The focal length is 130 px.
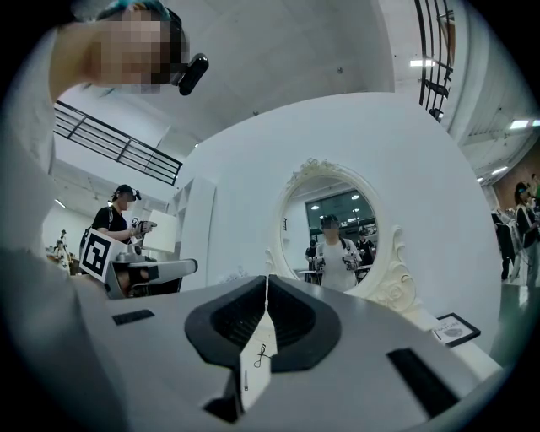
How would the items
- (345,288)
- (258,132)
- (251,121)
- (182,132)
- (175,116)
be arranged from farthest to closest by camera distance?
(182,132)
(175,116)
(251,121)
(258,132)
(345,288)

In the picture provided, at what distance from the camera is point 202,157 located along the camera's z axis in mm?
2009

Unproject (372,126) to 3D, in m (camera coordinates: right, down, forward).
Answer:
(0.575, -0.487, 0.519)

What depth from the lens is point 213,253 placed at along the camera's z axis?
991 mm

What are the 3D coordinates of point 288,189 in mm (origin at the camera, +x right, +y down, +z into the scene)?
(97, -131, 689)

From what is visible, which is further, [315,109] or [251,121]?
[251,121]

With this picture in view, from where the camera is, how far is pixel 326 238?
553 mm

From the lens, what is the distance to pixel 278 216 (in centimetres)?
69.6

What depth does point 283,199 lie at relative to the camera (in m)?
0.695

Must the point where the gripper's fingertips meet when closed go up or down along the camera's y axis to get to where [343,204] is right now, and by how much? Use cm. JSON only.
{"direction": "up", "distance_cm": 9.3}

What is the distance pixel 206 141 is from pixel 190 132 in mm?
2492

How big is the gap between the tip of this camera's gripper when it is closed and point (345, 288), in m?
0.518

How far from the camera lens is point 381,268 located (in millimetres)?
351

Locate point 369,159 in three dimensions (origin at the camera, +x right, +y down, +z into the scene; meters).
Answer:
(0.478, -0.260, 0.493)

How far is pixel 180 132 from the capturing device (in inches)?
138.14

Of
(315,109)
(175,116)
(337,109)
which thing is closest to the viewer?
(337,109)

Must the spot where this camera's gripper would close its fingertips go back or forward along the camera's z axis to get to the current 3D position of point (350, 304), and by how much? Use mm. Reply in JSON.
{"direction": "back", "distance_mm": 51}

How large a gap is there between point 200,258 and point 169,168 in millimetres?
3171

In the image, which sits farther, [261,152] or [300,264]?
[261,152]

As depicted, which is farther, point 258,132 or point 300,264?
point 258,132

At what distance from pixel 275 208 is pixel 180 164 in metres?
3.711

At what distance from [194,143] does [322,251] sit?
5.372m

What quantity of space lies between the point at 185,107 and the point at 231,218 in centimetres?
453.0

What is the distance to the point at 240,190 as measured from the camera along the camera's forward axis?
1.004m

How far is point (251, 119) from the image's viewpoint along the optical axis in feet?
4.612

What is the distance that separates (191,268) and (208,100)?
4886mm

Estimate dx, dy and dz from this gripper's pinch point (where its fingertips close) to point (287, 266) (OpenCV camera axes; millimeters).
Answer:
(89, 210, 490)
